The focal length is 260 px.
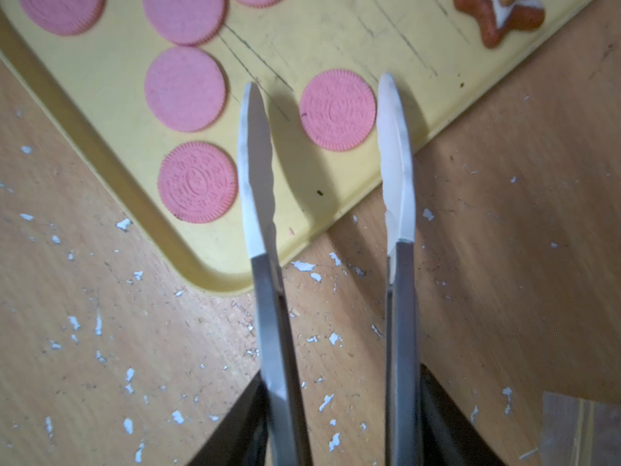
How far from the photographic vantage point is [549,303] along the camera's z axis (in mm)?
149

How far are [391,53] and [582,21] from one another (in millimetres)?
119

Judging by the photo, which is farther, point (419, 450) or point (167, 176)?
point (167, 176)

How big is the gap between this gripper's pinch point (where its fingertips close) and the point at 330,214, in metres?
0.08

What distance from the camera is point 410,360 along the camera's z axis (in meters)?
0.07

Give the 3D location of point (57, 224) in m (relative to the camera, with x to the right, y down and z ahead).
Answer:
(-0.143, -0.005, 0.164)

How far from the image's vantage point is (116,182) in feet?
0.50

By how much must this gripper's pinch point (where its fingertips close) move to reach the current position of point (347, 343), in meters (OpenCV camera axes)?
(0.013, 0.013, 0.063)

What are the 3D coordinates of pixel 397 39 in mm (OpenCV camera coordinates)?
(51, -105, 146)

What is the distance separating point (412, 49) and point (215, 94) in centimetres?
11.5

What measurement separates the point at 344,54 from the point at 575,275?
0.19 m

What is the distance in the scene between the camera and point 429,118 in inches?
5.79

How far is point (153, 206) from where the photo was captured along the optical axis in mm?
157

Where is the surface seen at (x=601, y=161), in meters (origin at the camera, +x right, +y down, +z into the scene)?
(0.180, -0.041, 0.143)

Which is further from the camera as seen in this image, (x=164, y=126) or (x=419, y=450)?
(x=164, y=126)

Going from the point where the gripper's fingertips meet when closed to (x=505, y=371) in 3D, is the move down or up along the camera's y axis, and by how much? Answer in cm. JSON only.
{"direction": "down", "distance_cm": 3.2}

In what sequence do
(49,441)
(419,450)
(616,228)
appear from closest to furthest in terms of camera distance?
1. (419,450)
2. (616,228)
3. (49,441)

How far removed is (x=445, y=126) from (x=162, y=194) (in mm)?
168

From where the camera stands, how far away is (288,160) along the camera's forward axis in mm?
153

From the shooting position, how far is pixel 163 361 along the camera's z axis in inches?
6.50

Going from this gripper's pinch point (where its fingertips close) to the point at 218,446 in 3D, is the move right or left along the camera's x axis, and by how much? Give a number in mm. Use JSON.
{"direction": "left", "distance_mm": 32}

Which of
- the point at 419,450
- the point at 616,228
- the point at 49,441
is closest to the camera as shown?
the point at 419,450

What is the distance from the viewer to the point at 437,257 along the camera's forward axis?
15.2 cm

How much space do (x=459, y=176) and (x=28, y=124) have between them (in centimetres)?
24.8

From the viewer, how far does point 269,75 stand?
0.495 feet

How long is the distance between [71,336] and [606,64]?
1.159 ft

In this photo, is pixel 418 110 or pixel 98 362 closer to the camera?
pixel 418 110
